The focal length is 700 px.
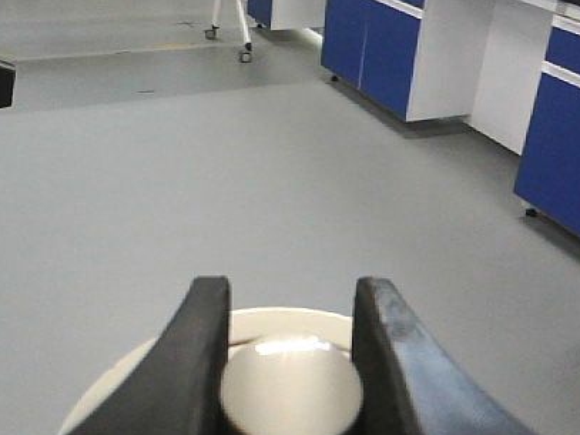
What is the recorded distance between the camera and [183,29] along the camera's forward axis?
153.76 inches

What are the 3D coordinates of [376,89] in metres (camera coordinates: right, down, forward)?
(0.378, -0.556, 3.008)

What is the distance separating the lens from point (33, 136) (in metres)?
2.670

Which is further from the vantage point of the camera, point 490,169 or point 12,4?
point 12,4

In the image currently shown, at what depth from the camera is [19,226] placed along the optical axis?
2.119 meters

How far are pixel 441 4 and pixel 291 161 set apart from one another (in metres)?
0.831

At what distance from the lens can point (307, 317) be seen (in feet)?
0.582

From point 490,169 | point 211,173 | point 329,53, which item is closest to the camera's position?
point 211,173

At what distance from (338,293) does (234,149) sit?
0.956 meters

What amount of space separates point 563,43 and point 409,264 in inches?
31.25

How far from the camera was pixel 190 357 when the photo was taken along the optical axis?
0.310 ft

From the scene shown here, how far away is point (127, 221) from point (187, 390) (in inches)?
84.56

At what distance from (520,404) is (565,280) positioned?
0.577 meters

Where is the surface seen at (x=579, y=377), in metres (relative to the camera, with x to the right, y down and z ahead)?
(0.687, 0.377, 1.719)

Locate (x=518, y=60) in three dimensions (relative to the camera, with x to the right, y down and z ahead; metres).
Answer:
(0.879, -0.605, 2.674)

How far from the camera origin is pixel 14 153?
8.335 ft

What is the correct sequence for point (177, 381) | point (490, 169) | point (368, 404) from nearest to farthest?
point (177, 381)
point (368, 404)
point (490, 169)

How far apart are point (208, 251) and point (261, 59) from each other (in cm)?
190.0

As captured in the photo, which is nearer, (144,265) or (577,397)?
(577,397)

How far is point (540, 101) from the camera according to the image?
216.9 cm

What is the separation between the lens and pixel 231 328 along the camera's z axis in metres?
0.150

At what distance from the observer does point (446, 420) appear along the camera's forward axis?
80mm

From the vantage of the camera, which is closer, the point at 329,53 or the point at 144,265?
the point at 144,265
